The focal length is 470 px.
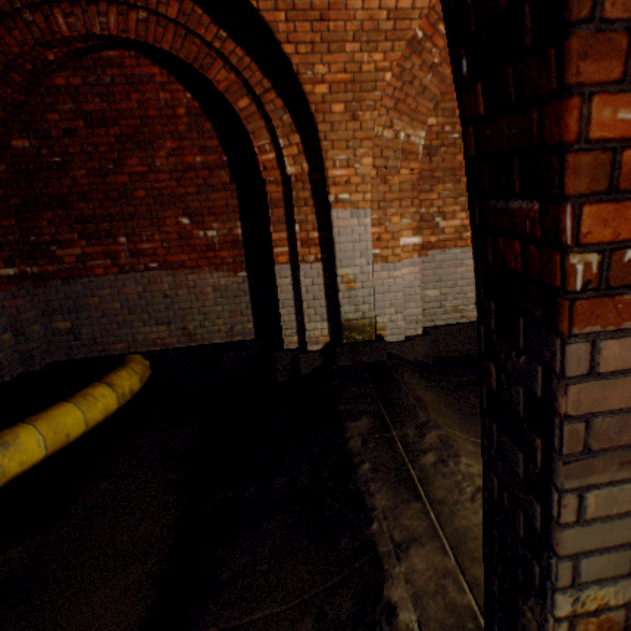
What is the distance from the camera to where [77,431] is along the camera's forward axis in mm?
4983

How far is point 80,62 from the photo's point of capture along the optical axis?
5552 mm

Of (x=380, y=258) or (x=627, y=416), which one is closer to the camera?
(x=627, y=416)

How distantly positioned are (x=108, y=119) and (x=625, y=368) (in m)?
6.18

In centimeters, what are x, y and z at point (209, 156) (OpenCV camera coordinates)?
(-128, -198, 591)

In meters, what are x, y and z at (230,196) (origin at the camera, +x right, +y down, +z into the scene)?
(-1.05, -1.52, 6.05)

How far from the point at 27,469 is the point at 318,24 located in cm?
484

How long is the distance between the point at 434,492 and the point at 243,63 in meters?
4.54

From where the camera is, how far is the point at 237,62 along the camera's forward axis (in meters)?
4.98

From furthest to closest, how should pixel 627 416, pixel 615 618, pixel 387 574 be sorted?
pixel 387 574 → pixel 615 618 → pixel 627 416

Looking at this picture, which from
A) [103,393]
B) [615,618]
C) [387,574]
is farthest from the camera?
[103,393]

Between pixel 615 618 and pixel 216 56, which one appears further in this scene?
pixel 216 56

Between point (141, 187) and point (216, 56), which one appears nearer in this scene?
point (216, 56)

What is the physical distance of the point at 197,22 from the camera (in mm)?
4857

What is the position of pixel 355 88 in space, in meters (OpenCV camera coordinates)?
(0.42, -2.32, 4.72)

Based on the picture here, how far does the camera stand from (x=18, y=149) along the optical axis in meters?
5.76

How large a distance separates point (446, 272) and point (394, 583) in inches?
173

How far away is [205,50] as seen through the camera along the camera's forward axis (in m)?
5.05

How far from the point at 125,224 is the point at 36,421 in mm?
2541

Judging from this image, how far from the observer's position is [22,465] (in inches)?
174

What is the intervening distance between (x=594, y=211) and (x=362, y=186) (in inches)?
178

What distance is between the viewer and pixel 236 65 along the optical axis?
16.4ft

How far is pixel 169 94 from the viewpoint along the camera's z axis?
5695mm
